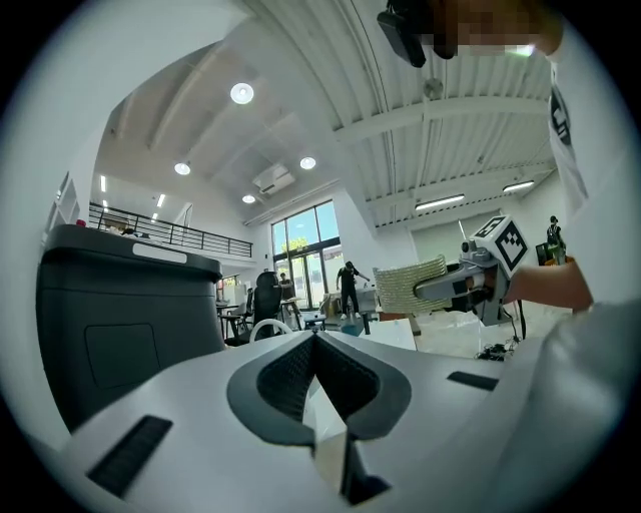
**Question:** Tell me the distance from the viewpoint to the surface at (x=452, y=251). I need it in meters.
**Answer:** 3.58 m

**Question:** am i right that the surface at (x=379, y=355) is further from camera than the surface at (x=239, y=273)
(yes/no)
**Answer:** No

**Question:** The surface at (x=211, y=184) or the surface at (x=412, y=154), farther from camera?
**Answer:** The surface at (x=211, y=184)

**Question:** Could you estimate how far the surface at (x=278, y=271) is from the camera, in meters?
**Answer:** 6.01 m

**Question:** Depth to the surface at (x=276, y=311), please. I need it in meters.
**Answer:** 1.53 m

**Question:** Estimate the real-world distance between the surface at (x=412, y=154) and the surface at (x=276, y=311). I need it in meters.
**Answer:** 2.75 m

**Question:** Estimate the true distance between the surface at (x=379, y=355) and the surface at (x=211, y=184). I need it in meters.
**Answer:** 6.70 m

**Question:** Straight-line distance, the surface at (x=278, y=271) to the surface at (x=239, y=273), in meters?
**Answer:** 1.81 m

